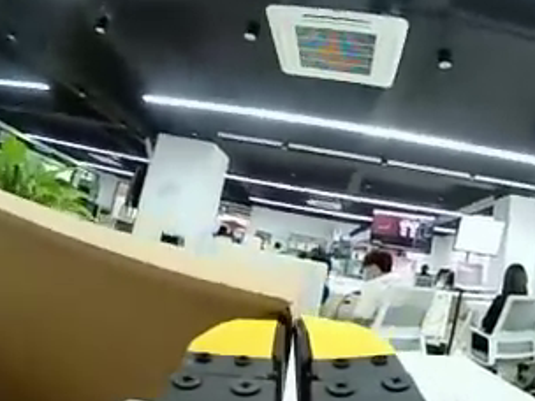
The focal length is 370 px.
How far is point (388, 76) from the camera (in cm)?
283.5
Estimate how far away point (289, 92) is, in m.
3.731
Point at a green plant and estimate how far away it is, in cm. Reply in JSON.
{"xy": [7, 166], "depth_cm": 59.9}
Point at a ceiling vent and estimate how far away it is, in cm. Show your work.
Pixel: (347, 46)
Endpoints: (273, 36), (401, 53)
Span in pixels = √((401 - 273)² + (53 - 36)²) = 129 px
Real span ≈ 94.3 cm
Depth = focal length × real span / span in pixels = 370 × 94.3 / 129 = 270.5 cm
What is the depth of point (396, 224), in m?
3.338
